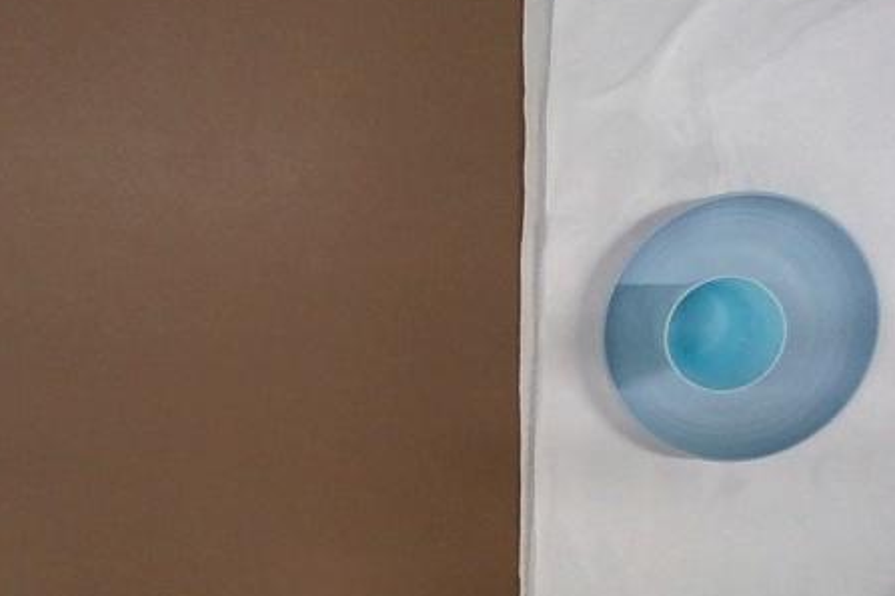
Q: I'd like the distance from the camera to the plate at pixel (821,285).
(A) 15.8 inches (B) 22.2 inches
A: (B)
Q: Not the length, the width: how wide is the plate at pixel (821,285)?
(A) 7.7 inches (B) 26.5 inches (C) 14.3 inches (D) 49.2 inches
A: (A)
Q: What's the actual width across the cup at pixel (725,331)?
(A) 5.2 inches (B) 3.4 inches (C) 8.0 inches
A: (B)
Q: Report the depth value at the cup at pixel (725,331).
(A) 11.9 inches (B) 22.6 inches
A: (B)
